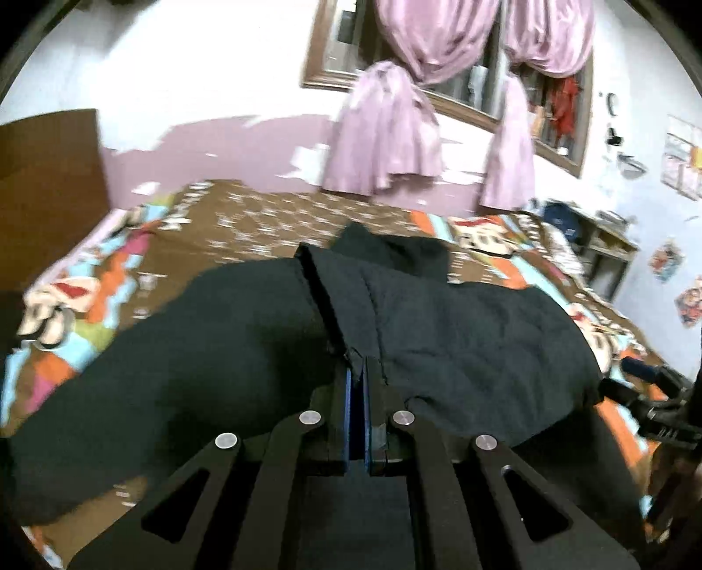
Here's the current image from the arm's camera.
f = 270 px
Estimate the real-world distance between pixel (414, 162) and pixel (179, 378). Report lengths in cm. Leave out the unit.
Answer: 102.8
Estimate the real-world distance between pixel (177, 222) and pixel (171, 198). Report lengths in cm. Leave out the unit.
Answer: 17.5
Estimate the real-world distance between pixel (243, 310) and pixel (201, 261). Report lengths in cm. Leave out the unit.
Answer: 21.4
Find the distance between pixel (179, 378) and the camera. Report lengths in cm. Leave out the unit.
Answer: 18.2
Say which is nearer to the lens: pixel (171, 198) or pixel (414, 162).
Answer: pixel (171, 198)
Which has the larger distance to the camera, pixel (243, 310) or pixel (177, 222)?
Answer: pixel (177, 222)
Is distance camera to pixel (201, 261) smaller than 20 centimeters? (Y/N)
Answer: N
